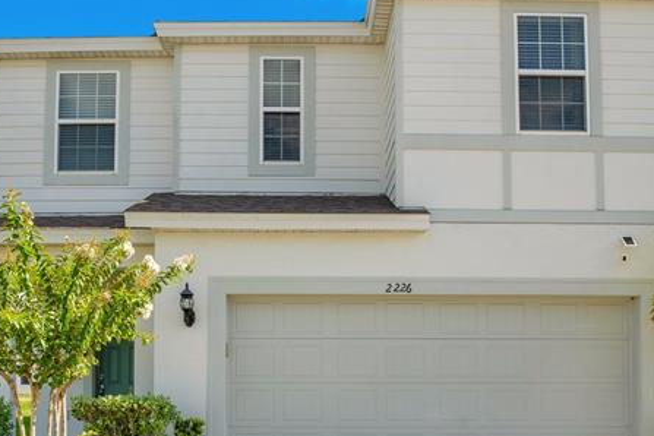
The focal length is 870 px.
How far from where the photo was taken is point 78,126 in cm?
1376

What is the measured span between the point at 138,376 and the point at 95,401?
2.12 meters

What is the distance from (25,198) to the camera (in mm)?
13511

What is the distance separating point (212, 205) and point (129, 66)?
10.8 ft

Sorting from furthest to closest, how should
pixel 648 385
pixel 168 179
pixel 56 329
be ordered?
pixel 168 179
pixel 648 385
pixel 56 329

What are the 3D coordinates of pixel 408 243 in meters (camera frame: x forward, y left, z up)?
(11.59, -1.08, -0.35)

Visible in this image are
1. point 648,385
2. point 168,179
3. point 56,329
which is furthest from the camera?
point 168,179

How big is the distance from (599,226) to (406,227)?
8.55ft

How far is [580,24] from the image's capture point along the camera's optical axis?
39.9ft

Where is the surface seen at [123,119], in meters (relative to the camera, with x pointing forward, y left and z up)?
(13.71, 3.17, 1.52)

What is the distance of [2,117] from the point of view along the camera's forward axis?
13724 mm

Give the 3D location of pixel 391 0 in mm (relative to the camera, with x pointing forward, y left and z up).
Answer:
(12287, -868, 2936)

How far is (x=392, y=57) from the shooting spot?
492 inches

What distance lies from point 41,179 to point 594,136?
322 inches

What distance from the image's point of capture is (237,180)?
1315 cm

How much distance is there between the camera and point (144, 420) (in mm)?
10125

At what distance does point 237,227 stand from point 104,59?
4.28 meters

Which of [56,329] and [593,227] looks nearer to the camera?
[56,329]

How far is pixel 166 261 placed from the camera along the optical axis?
11.6m

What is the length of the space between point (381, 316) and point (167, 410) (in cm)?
312

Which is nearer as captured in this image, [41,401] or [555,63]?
[555,63]

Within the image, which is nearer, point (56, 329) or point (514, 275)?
point (56, 329)

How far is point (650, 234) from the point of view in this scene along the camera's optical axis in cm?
1172
